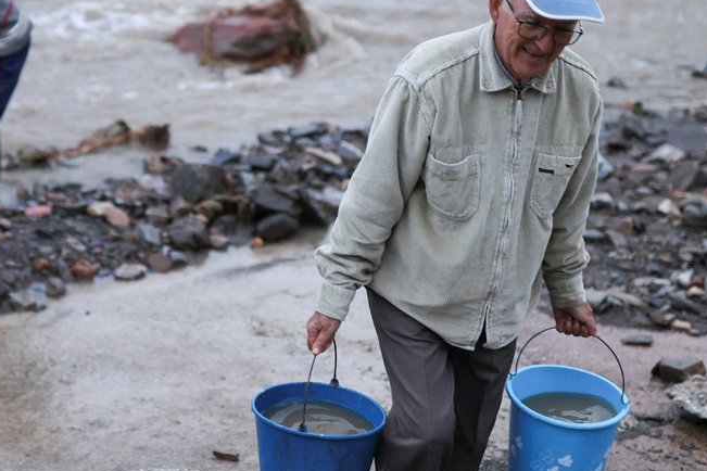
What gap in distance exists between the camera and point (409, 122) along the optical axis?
108 inches

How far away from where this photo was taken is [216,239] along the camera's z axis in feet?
19.8

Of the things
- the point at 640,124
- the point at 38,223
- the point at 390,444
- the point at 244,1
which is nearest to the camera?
the point at 390,444

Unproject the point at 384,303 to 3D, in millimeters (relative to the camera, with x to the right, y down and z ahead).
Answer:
(74, 162, 2937)

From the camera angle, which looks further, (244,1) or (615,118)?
(244,1)

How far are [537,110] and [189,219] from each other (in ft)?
11.5

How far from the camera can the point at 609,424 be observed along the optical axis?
294 cm

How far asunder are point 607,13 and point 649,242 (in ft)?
19.1

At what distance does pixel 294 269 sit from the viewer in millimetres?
5617

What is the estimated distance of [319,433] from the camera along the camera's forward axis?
2974 millimetres

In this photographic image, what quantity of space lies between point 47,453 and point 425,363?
1.76 m

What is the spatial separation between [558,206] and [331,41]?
7205mm

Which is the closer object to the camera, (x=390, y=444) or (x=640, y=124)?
(x=390, y=444)

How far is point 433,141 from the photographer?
2747 mm

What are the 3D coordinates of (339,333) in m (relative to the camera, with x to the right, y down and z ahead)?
(-0.06, 0.40, 4.91)

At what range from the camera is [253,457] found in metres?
3.95

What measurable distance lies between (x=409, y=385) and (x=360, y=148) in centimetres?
458

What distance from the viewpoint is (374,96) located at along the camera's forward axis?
28.7 ft

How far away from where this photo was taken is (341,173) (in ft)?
22.7

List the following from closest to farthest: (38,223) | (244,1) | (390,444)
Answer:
1. (390,444)
2. (38,223)
3. (244,1)

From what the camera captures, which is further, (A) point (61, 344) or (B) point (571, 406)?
(A) point (61, 344)

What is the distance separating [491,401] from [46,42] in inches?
297

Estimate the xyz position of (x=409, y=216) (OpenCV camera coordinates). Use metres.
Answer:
(0.13, -0.05, 2.86)
